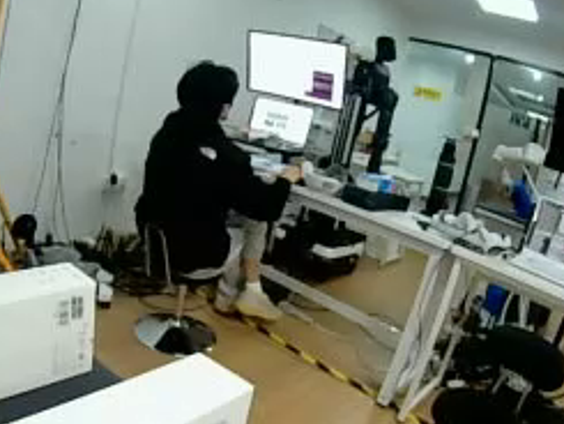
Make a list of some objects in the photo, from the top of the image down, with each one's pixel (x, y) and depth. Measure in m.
1. computer monitor: [307, 70], 2.336 m
2. computer monitor: [284, 120], 2.508 m
3. black stool: [176, 335], 2.169 m

